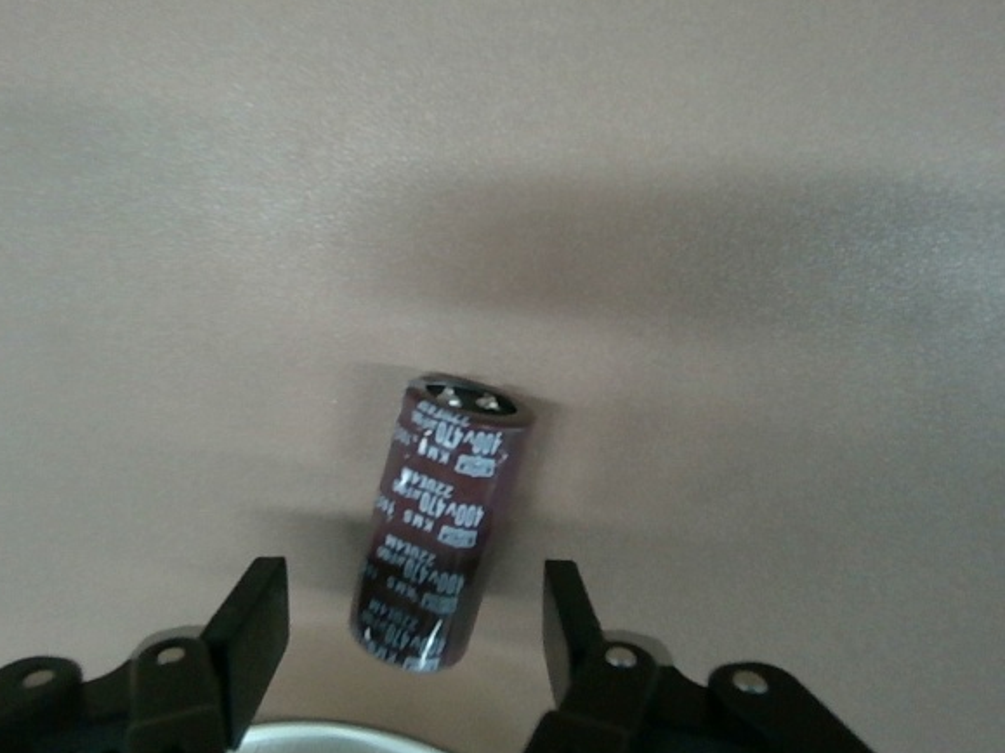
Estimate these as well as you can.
Find the distance between the capacitor and the camera. (in mm) Just the number.
=> 143
I'm curious how long the capacitor is. (in mm) Just the number.
=> 66
Judging by the image, how wide do you think the capacitor is? (in mm) Just the number.
=> 27
